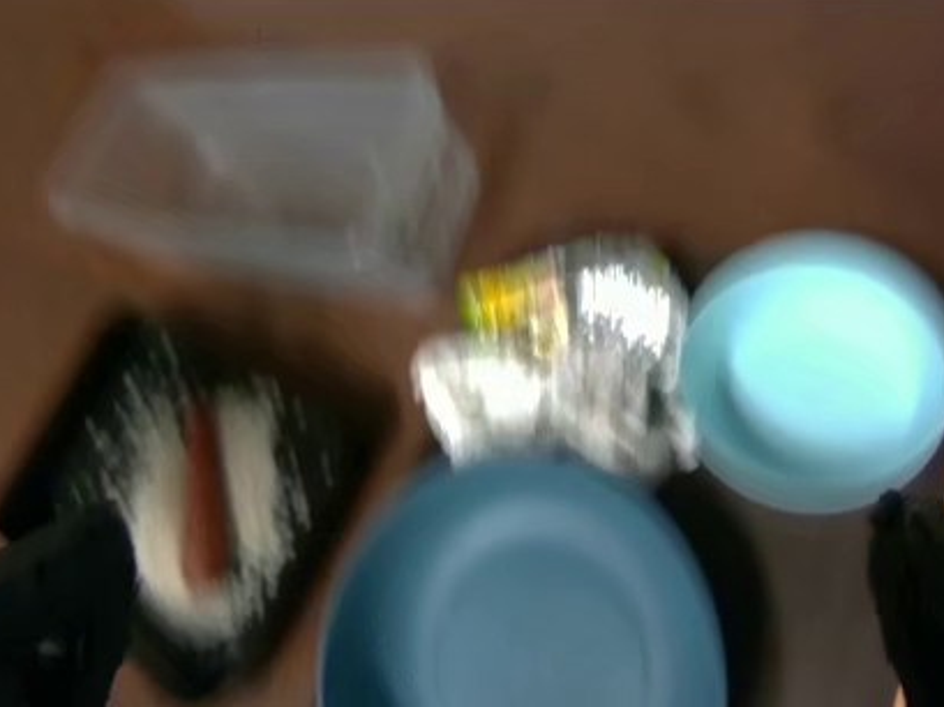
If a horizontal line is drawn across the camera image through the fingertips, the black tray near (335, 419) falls above it.
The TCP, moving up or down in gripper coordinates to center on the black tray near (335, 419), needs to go 21 cm down.
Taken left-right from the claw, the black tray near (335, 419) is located 10 cm to the left.
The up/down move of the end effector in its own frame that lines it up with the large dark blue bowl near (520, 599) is 24 cm down.
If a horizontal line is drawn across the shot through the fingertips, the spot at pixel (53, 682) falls below it.
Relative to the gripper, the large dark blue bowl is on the right.
